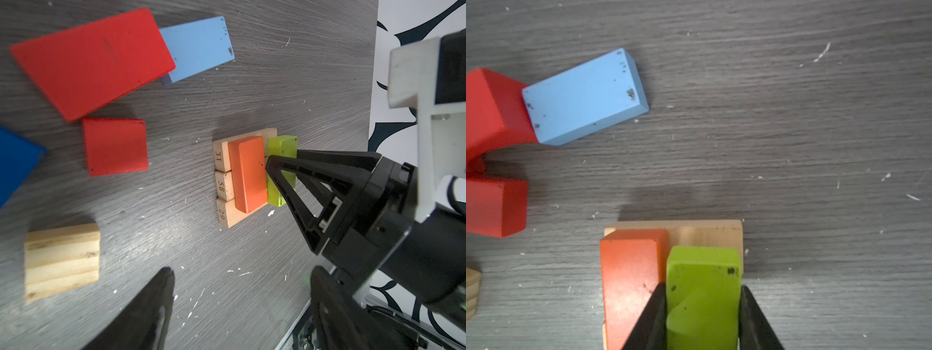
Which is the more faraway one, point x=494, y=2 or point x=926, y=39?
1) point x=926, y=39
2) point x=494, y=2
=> 2)
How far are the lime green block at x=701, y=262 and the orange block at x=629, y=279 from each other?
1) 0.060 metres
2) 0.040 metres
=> 2)
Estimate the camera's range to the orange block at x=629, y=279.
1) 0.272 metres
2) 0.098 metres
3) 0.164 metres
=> 2)
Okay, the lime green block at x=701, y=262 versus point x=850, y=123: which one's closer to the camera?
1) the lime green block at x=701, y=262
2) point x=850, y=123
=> 1)
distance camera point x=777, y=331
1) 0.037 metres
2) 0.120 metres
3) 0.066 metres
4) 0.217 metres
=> 2)
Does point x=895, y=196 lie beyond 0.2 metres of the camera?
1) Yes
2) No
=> 2)
